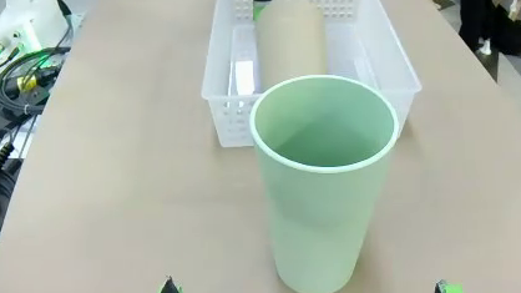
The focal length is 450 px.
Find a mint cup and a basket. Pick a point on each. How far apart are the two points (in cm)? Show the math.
Mint cup: at (323, 130), depth ≈ 30.9 cm
Basket: at (368, 55), depth ≈ 58.5 cm
Difference across the image ≈ 13.3 cm
Depth difference = 58.5 - 30.9 = 27.6 cm
Straight-line distance = sqrt(difference across the image^2 + depth difference^2) = sqrt(13.3^2 + 27.6^2) = 30.6 cm
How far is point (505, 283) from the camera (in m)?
0.358
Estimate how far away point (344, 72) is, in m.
0.562
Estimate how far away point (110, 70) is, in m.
0.566
